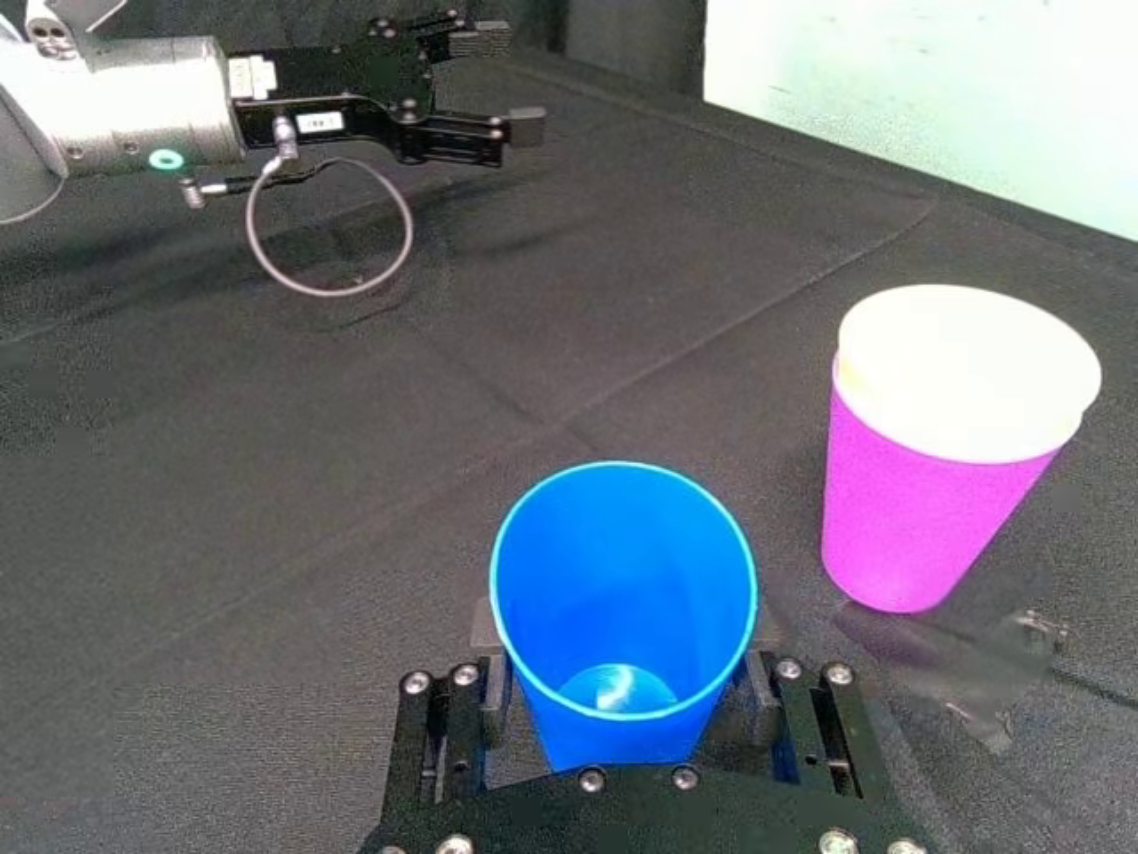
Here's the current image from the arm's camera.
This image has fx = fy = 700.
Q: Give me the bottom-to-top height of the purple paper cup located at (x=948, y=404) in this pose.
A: 9.3 cm
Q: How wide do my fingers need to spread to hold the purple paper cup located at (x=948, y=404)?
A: 6.1 cm
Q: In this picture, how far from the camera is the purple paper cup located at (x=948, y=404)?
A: 17.1 cm
